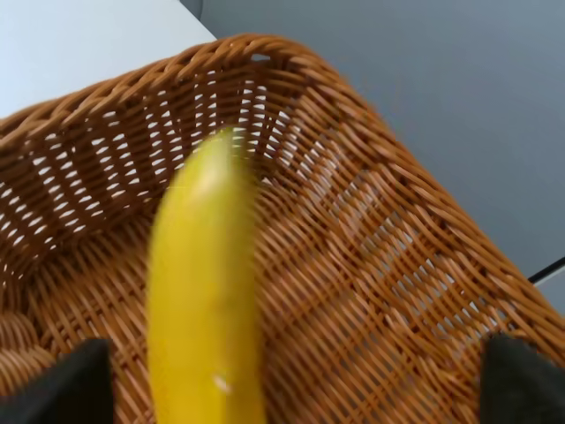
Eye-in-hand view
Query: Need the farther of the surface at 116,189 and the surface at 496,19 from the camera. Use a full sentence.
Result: Seen from the camera, of the surface at 116,189 and the surface at 496,19 the further one is the surface at 496,19.
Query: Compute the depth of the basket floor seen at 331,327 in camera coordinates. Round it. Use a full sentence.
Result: From the viewpoint of this photo, the basket floor seen at 331,327 is 10 inches away.
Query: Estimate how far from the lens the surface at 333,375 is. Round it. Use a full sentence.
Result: The distance between the lens and the surface at 333,375 is 9 inches.
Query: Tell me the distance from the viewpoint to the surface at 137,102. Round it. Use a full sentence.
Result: Looking through the camera, the surface at 137,102 is about 8 inches away.
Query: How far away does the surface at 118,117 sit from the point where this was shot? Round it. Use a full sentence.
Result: The surface at 118,117 appears at a camera distance of 8 inches.
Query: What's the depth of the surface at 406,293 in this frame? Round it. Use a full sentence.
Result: Looking through the camera, the surface at 406,293 is about 10 inches away.
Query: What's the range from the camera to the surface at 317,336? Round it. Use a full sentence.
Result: The surface at 317,336 is at a depth of 9 inches.
